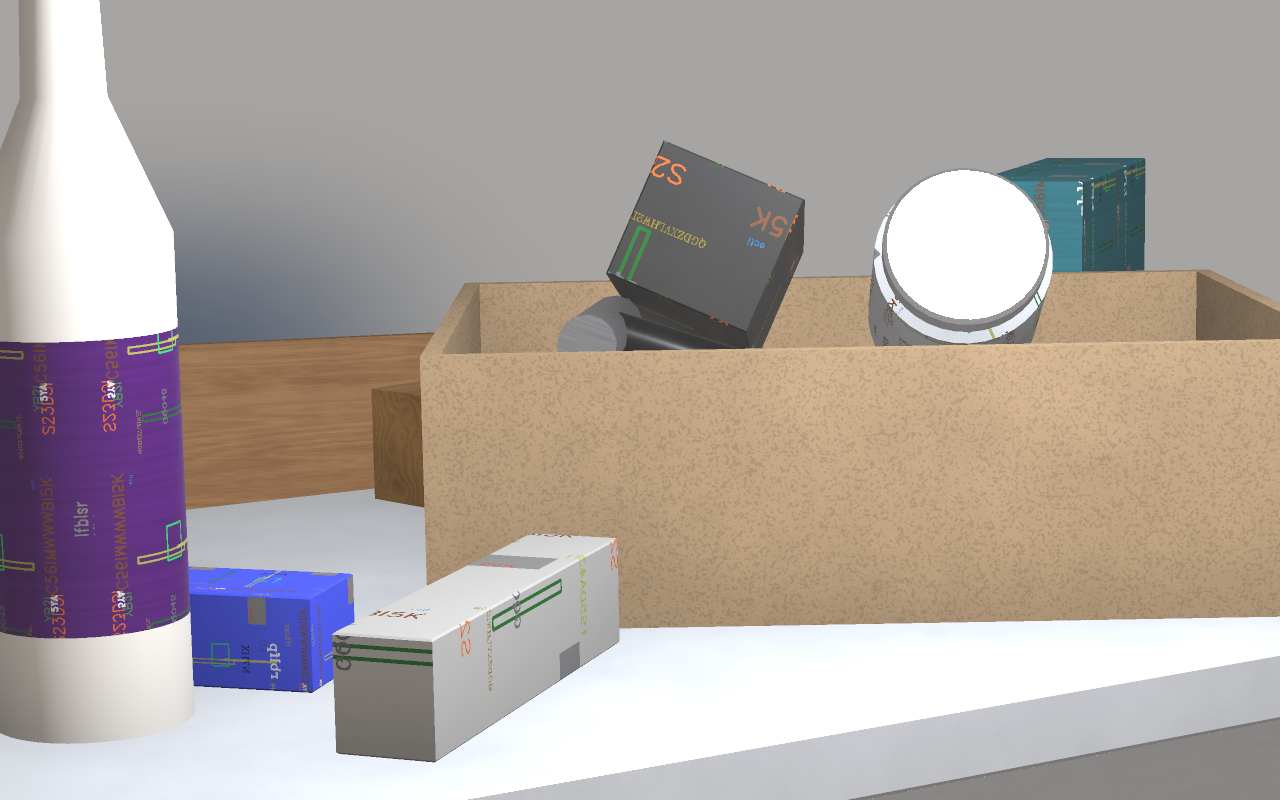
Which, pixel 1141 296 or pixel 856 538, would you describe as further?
pixel 1141 296

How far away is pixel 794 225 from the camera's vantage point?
46.97 inches

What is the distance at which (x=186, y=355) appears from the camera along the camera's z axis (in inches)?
111.23

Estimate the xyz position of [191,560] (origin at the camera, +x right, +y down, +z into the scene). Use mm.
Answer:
(-221, 79, 1311)

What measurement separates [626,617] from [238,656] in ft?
0.59

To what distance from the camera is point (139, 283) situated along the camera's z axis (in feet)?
3.20

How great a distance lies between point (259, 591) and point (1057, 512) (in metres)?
0.34

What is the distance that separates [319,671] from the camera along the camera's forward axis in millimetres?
1059

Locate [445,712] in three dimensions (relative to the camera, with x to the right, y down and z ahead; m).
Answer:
(-0.070, 0.113, 0.960)

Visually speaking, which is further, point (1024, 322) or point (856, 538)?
point (1024, 322)

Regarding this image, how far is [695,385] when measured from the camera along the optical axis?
3.731ft

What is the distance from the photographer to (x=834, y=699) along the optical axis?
3.381ft

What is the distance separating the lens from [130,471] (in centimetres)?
98.1

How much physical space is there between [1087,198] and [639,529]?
44.9cm

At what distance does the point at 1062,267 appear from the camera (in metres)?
1.48

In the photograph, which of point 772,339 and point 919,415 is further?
point 772,339

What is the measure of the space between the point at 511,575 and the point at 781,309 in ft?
1.36

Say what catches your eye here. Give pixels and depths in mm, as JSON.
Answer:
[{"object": "box", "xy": [473, 646], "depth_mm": 982}]
